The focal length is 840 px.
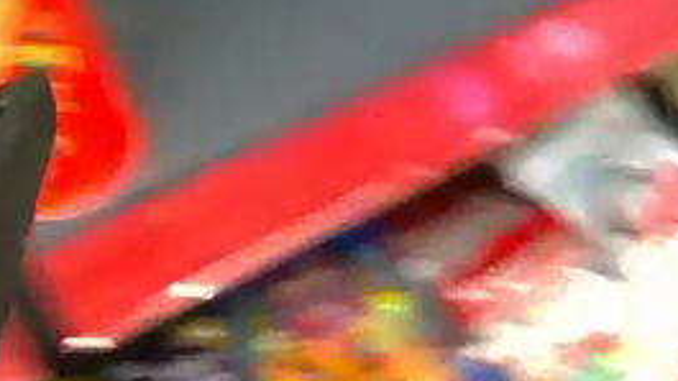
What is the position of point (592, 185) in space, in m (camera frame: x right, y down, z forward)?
(0.218, -0.004, 0.722)

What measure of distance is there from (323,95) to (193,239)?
73 millimetres

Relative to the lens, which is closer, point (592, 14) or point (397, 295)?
point (592, 14)

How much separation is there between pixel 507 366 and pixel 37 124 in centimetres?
60.1

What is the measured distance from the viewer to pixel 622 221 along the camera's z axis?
70.0 cm

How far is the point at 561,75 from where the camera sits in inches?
13.22

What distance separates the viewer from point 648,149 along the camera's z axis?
0.740 metres

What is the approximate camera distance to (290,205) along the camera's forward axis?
1.038ft

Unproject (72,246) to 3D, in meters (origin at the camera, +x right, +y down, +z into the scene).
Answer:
(-0.094, 0.020, 0.295)

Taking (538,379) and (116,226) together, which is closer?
(116,226)

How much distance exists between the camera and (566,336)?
66.2cm

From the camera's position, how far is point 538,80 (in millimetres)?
333

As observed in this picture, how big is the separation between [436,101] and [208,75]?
0.097 metres

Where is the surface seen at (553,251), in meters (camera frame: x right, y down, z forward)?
(0.177, 0.051, 0.692)

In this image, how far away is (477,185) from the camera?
791mm

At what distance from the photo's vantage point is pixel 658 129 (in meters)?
0.753

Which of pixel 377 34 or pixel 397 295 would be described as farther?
pixel 397 295

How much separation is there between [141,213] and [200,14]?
0.123 m

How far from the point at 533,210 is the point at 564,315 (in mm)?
105

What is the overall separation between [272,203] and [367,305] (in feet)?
1.334

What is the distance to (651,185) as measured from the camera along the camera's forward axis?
717 millimetres
